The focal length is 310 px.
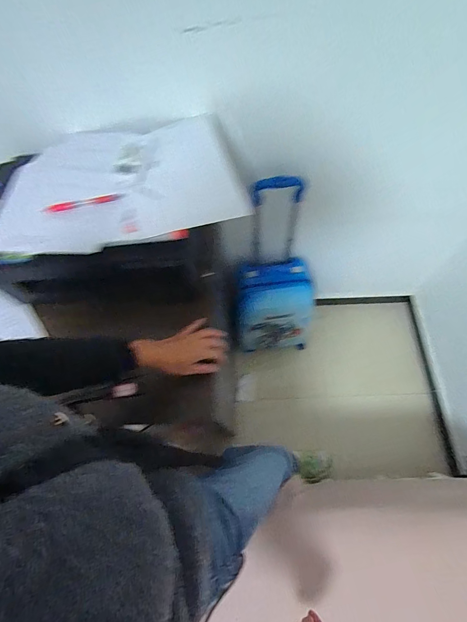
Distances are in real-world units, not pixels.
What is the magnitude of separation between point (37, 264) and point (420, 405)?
1340mm

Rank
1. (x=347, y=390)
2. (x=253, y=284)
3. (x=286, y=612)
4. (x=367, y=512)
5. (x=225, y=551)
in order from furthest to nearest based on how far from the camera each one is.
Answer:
(x=347, y=390) > (x=253, y=284) > (x=367, y=512) > (x=286, y=612) > (x=225, y=551)

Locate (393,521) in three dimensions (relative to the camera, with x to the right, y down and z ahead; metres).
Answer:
(0.349, 0.460, 0.652)

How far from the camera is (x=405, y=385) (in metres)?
1.25

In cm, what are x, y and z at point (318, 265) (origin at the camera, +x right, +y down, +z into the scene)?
(33.9, -18.0, 123.1)

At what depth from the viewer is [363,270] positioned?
4.022 ft

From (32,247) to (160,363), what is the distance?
0.31m

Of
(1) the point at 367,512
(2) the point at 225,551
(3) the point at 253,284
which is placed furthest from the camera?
(3) the point at 253,284

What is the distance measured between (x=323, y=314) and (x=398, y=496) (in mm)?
834

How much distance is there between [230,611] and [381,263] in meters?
1.13

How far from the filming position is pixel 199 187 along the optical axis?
1.954ft

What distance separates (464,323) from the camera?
1109 millimetres

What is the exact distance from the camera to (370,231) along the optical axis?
3.583 ft

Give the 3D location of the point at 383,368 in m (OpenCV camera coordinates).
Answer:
(0.645, 0.246, 1.303)

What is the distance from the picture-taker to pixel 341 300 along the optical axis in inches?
54.49

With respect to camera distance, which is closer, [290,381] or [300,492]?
[300,492]

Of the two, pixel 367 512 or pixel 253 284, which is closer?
pixel 367 512

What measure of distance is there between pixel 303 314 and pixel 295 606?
0.76 m

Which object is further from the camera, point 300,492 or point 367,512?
point 300,492

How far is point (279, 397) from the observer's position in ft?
4.28

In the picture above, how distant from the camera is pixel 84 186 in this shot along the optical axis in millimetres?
613

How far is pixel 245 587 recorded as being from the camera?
0.61 m

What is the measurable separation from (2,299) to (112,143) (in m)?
0.42
